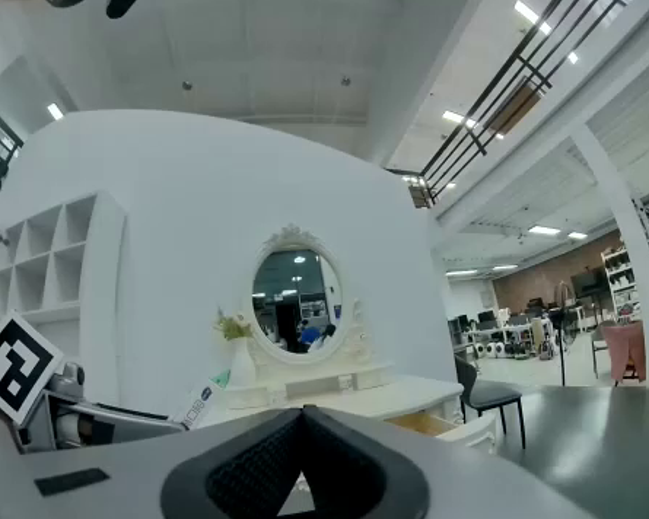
- Quick sanity check: point [346, 108] more than 10 meters out from the camera?
- no
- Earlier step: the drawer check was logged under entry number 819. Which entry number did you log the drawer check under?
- Entry number 819
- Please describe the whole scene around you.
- You are facing a white vanity table with an ornate oval mirror and a white vase holding a green plant, set against a white wall. An empty white cubby shelf stands to the left, along with a black-and-white square marker. To the right, a grey tabletop and a dark chair lead into a large open workspace with desks, ceiling lights and an upper level with a railing.
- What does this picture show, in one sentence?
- It shows a robot gripper in front of a white vanity with an oval mirror, in a bright, high-ceilinged indoor workspace.
- i need the depth for point [258, 162]
Roughly is fine. Tell me briefly.
- 1.3 meters or so.
- Would point [229, 136] be farther from the viewpoint than the table seen at [337, 400]?
- yes
- what's the real distance point [260, 239] to the table seen at [337, 400]
Roughly is fine. Tell me briefly.
- About 0.8 meters apart.
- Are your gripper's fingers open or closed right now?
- Closed, with the tips together
